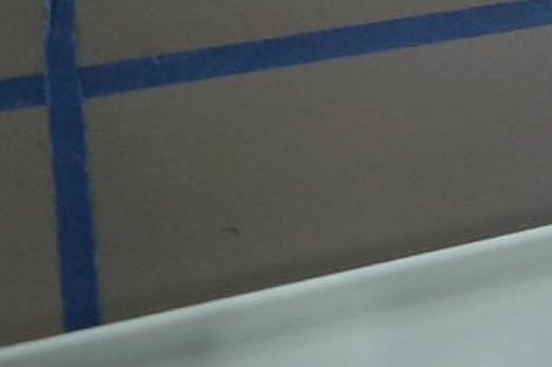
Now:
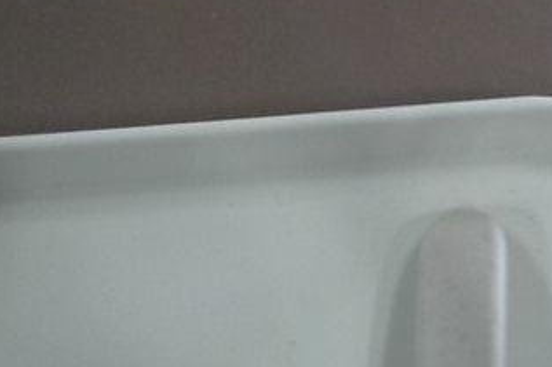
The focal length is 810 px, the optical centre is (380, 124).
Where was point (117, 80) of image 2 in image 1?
[363, 218]
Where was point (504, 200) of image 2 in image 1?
out of view
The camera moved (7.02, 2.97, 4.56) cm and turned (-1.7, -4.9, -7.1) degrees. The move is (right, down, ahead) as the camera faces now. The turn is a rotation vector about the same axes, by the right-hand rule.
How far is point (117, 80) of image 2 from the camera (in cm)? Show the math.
Match in image 1: (363, 218)
Lens distortion: small
Corrected for the turn = (363, 218) rotated by (1.7, 4.9, 7.1) degrees = (422, 195)
Shift in x = 422 - 117 = 305 px
Pixels from centre = 422 - 380 = 42 px
Depth = (focal length · move right - pixels from centre · move ahead) / shift = (810 · 7.02 - 42 · 4.56) / 305 = (5686.2 - 191.52) / 305 = 5494.68 / 305 = 18.0 cm
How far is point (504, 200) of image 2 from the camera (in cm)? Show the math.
Match in image 1: out of view, so can't triangulate
Estimated depth ≈ 17.6 cm
